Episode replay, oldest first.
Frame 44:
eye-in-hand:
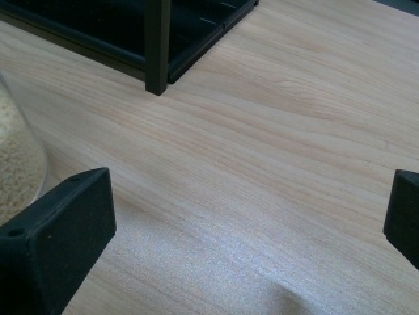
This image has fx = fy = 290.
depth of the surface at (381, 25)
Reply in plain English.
Approximately 327 mm.
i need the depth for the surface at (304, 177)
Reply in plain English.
About 143 mm.
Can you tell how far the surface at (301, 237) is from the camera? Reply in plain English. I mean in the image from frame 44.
I'd estimate 120 mm.
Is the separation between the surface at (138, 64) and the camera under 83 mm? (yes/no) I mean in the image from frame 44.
No.
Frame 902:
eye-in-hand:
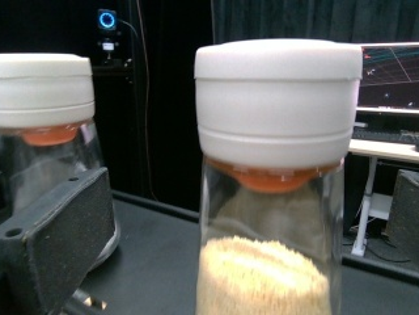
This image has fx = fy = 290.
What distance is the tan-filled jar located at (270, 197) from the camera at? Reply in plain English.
83 mm or so.
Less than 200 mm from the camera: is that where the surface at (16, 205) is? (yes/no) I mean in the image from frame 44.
Yes.
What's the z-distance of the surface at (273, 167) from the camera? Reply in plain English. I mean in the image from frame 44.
I'd estimate 144 mm.
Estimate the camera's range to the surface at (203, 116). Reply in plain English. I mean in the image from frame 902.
I'd say 86 mm.
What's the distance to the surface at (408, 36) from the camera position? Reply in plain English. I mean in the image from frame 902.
Roughly 1754 mm.
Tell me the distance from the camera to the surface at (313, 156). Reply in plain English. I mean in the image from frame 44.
Estimated at 155 mm.
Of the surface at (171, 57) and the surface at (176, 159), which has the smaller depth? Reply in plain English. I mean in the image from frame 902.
Looks like the surface at (171, 57).
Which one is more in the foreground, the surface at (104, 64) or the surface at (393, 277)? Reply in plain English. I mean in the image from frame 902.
That would be the surface at (393, 277).
